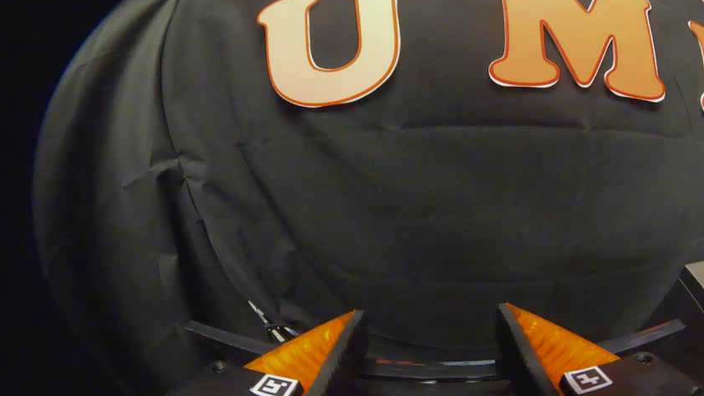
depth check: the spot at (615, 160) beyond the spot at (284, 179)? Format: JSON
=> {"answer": false}
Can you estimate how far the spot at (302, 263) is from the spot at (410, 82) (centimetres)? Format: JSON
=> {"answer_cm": 56.3}
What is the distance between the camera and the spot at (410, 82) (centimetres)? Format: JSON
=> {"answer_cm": 41.0}
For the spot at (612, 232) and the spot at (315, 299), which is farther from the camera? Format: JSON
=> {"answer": "spot at (315, 299)"}
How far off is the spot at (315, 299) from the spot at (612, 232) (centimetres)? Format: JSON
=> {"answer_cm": 79.2}
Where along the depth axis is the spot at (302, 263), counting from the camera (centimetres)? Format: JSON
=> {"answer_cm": 71.8}
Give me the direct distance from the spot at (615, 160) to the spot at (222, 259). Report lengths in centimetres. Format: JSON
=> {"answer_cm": 92.8}
